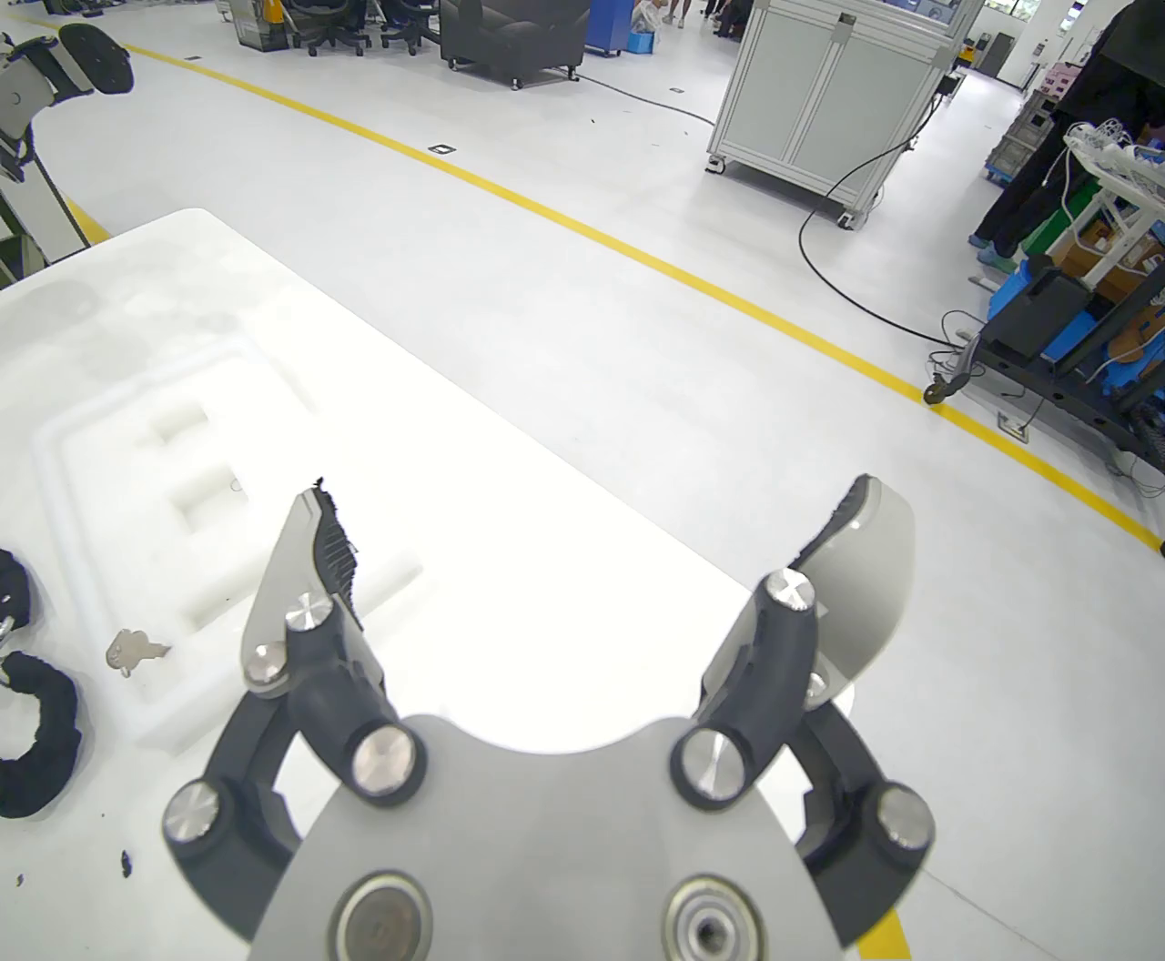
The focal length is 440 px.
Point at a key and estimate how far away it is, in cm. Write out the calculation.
Position in the image: (131, 649)
Edge pixels: (123, 674), (147, 636)
Span in the image = √((147 − 123)² + (674 − 636)²) = 45 px
Physical span ≈ 2.6 cm
Distance = focal length × physical span / span in the image = 440 × 2.6 / 45 = 25.4 cm
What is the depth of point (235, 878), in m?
0.057
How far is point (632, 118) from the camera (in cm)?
287.1
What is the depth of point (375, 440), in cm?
40.8
